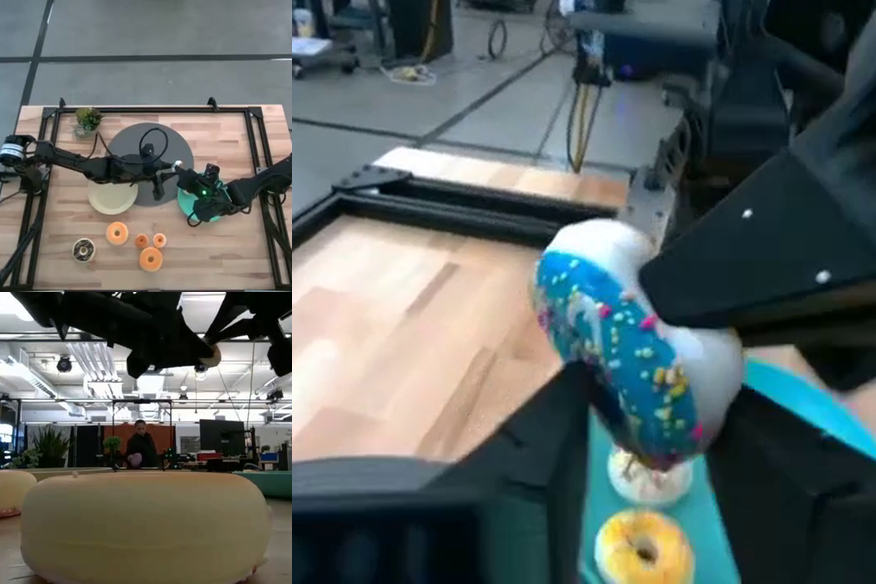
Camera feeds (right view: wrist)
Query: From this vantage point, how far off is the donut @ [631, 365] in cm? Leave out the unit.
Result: 9.0
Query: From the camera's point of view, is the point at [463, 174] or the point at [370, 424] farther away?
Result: point at [463, 174]
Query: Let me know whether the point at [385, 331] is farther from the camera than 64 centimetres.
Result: no
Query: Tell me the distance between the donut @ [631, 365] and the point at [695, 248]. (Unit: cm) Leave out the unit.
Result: 2.4
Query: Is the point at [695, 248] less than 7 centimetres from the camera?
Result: no
